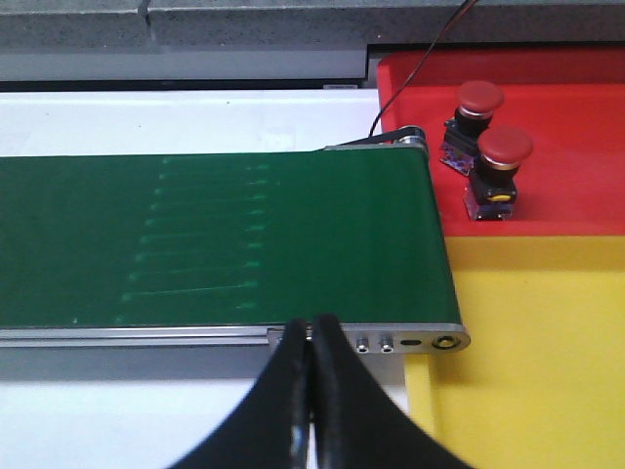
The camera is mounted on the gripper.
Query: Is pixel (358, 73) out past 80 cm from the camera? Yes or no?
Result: No.
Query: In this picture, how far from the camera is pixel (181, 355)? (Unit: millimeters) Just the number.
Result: 341
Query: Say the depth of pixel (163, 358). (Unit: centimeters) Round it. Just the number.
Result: 34
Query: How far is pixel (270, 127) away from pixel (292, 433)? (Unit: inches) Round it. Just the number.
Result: 18
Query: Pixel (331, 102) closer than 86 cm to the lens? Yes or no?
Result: Yes.
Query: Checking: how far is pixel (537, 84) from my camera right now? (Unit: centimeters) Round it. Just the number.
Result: 52
